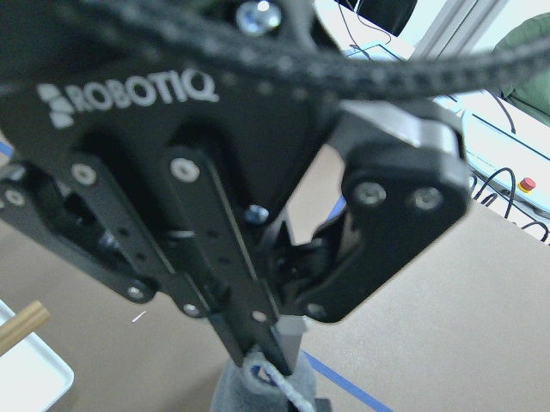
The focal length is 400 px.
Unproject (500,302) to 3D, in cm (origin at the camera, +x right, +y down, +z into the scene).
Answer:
(30.1, 13.1, 53.2)

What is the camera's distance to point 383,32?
3.969ft

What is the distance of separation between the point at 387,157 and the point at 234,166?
0.107 feet

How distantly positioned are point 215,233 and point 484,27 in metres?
0.52

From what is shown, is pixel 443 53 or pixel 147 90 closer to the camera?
pixel 147 90

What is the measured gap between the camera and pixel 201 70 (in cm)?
6.9

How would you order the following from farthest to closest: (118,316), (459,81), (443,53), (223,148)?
(443,53) > (118,316) > (223,148) > (459,81)

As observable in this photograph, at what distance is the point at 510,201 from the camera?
0.66 m

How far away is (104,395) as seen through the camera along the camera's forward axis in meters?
0.33

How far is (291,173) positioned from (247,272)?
0.04 m

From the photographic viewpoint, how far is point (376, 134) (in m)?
0.07

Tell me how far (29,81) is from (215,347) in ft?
1.12

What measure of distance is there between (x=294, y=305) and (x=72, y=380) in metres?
0.29

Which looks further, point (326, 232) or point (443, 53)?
point (443, 53)

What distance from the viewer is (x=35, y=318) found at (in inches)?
9.98

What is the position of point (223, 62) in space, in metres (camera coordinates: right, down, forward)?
(-0.009, -0.024, 0.067)

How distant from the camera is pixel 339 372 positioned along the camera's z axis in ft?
1.32

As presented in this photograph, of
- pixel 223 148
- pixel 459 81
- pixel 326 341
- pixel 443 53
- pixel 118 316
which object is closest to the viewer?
pixel 459 81

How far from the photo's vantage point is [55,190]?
10.8 centimetres

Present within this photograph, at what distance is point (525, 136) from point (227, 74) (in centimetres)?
122.2

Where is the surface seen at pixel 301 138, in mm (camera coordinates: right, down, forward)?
(5, -13, 79)

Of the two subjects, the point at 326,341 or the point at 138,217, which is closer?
the point at 138,217

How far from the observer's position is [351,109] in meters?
0.08
